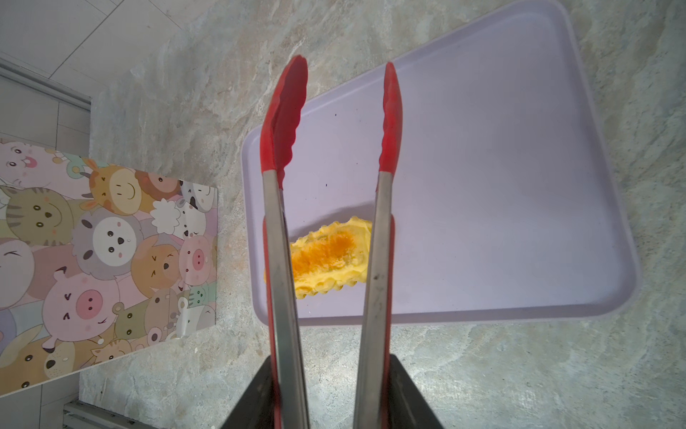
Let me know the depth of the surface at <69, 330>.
I'd say 23.0 cm.
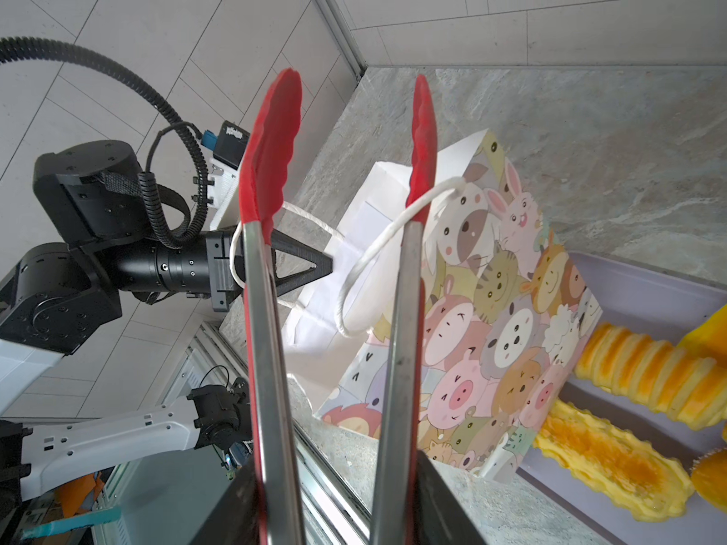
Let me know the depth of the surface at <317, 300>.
I'd say 29.8 cm.
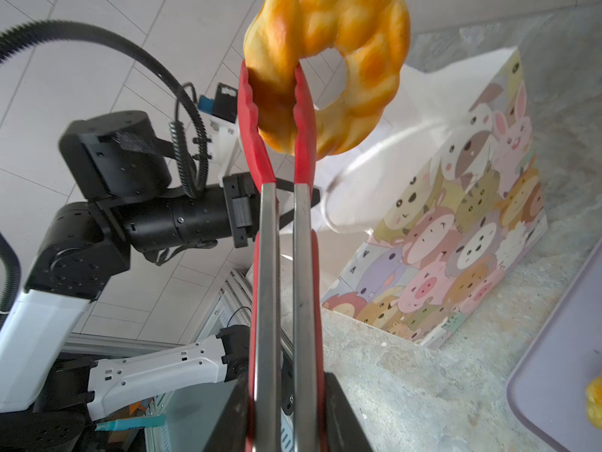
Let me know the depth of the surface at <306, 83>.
I'd say 14.2 cm.
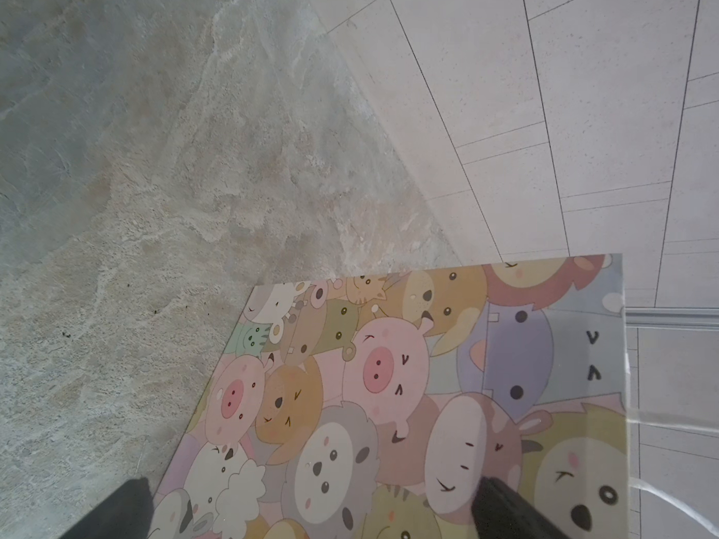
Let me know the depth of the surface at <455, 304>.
I'd say 20.1 cm.
